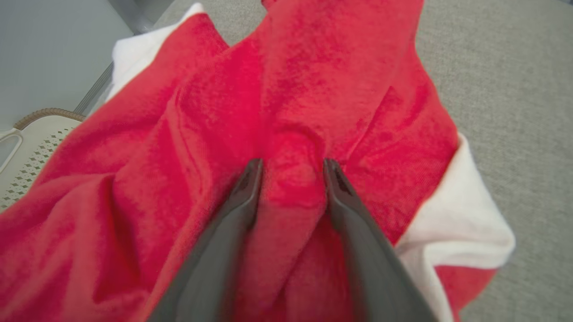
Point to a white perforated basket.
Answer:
[31,147]

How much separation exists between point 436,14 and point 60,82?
1.868 ft

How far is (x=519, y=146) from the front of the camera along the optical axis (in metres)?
0.094

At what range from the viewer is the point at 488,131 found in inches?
3.84

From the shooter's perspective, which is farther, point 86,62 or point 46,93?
point 86,62

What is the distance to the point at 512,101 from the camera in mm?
102

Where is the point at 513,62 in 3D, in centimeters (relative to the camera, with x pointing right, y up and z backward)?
(12.1, 4.8, -10.9)

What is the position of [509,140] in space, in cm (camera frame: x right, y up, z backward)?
(10.2, 0.6, -9.5)

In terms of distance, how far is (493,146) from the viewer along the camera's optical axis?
0.095m

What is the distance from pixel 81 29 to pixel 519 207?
24.04 inches

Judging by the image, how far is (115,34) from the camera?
1.452 ft

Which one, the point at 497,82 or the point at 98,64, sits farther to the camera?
the point at 98,64

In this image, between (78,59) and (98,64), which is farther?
(98,64)

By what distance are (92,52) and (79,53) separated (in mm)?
25

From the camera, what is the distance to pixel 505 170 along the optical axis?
9.0cm

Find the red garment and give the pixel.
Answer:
(313, 80)

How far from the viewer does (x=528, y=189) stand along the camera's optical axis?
8.7 cm

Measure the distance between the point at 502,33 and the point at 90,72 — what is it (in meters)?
0.613

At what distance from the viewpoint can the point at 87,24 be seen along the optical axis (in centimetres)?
38.4
